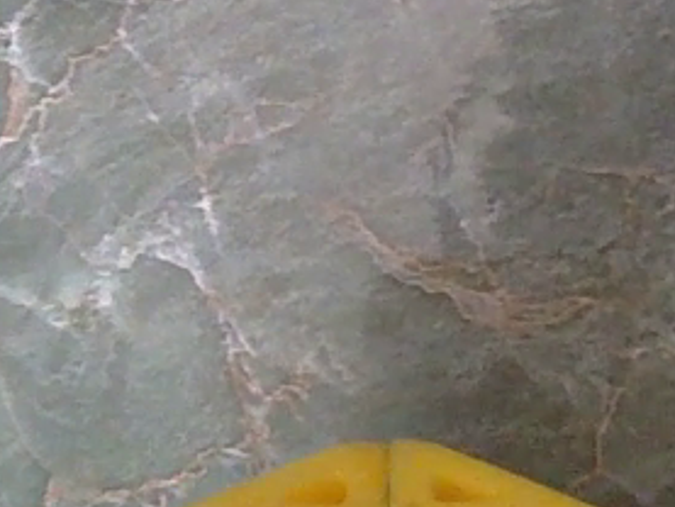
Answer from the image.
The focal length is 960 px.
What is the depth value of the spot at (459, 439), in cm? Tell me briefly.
The spot at (459, 439) sits 10.9 cm from the camera.

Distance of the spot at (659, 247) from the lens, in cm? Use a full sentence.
The estimated depth of the spot at (659, 247) from the camera is 9.9 cm.

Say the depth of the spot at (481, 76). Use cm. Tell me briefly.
The spot at (481, 76) sits 10.1 cm from the camera.

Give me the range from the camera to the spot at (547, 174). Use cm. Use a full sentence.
The distance from the camera to the spot at (547, 174) comes out to 10.1 cm.

